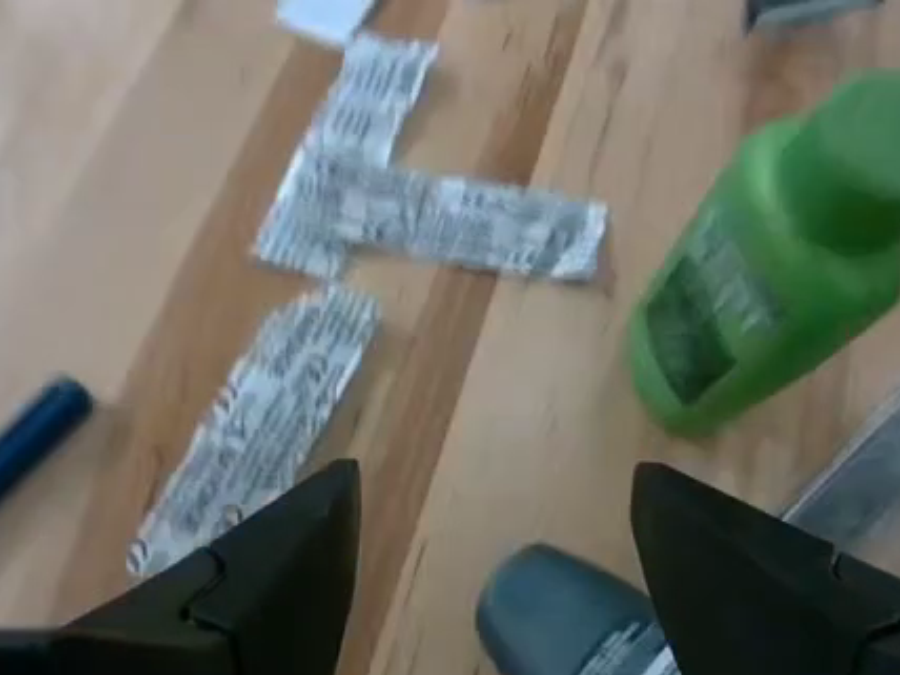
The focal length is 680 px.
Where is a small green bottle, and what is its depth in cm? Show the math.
Location: (789, 251)
Edge pixels: (708, 190), (888, 310)
Size in pixels = √((888 - 708)² + (310 - 190)²) = 216 px
Physical size ≈ 3.7 cm
Distance from the camera = focal length × physical size / size in pixels = 680 × 3.7 / 216 = 11.6 cm
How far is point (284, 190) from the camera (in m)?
0.205
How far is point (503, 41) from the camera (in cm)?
22.5
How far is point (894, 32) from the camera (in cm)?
22.5
